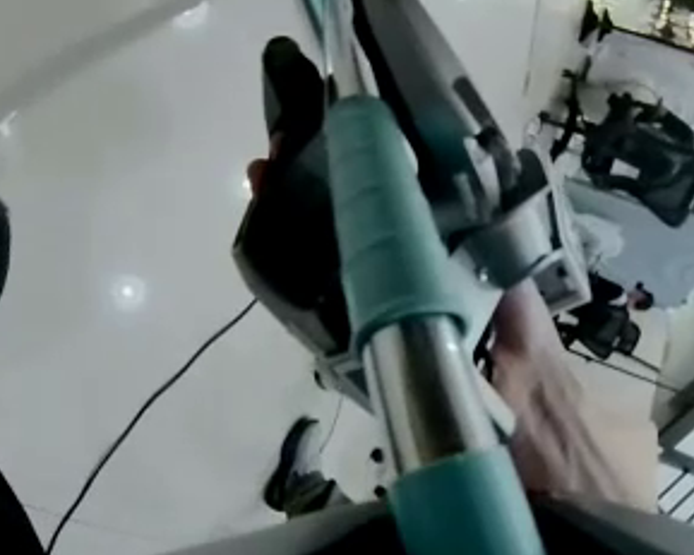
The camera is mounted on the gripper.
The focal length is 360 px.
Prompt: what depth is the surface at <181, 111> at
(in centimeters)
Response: The camera is 53.3 centimeters from the surface at <181, 111>.

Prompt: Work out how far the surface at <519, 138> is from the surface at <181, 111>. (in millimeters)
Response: I get 1636 millimeters.

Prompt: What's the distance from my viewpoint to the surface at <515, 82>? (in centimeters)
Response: Approximately 142.3 centimeters.

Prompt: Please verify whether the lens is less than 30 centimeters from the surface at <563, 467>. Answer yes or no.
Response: Yes.

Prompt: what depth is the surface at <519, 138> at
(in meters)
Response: Its depth is about 1.664 meters.

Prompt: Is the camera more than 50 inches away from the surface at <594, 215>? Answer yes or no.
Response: Yes.

